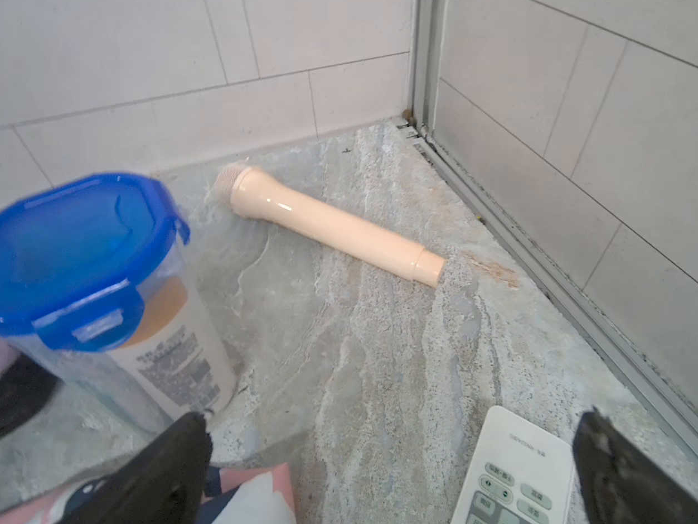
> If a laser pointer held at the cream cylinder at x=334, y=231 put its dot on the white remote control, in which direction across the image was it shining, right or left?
right
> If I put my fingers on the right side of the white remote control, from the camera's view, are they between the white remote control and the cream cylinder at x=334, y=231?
no
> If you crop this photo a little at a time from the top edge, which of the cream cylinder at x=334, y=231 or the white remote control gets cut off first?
the cream cylinder
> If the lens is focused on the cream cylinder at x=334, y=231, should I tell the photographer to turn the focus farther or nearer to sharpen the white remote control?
nearer
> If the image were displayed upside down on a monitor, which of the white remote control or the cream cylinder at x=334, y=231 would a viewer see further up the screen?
the white remote control
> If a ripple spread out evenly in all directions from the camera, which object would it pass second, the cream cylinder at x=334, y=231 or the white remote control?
the cream cylinder
